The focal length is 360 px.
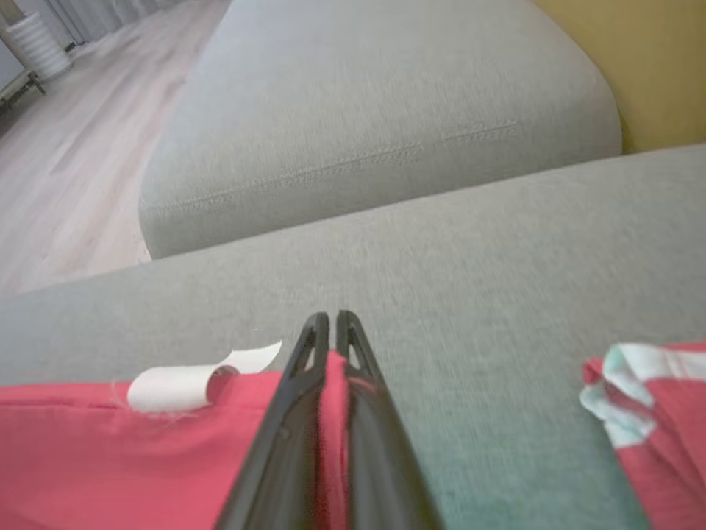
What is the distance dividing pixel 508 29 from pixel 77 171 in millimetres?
1542

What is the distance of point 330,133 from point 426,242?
0.678 ft

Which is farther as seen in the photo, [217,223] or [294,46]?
[294,46]

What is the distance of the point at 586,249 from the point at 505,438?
0.118 metres

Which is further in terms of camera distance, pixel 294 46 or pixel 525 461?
pixel 294 46

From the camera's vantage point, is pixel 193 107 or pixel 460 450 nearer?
pixel 460 450

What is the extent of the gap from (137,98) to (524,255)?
202.5 centimetres

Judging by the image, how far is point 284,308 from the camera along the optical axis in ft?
0.702

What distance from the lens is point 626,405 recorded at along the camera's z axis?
12.2cm

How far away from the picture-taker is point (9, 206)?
131.6 centimetres

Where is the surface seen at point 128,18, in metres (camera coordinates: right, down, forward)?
(-1.823, -2.011, 2.908)

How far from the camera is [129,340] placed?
22.3 cm

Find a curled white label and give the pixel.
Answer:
(181, 386)

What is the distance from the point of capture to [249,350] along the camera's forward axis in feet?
0.641

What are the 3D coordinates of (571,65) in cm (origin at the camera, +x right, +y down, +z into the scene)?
(21.5, -19.6, 38.0)

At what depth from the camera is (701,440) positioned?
0.301 feet

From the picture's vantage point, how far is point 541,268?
0.198 metres

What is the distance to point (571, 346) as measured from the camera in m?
0.163
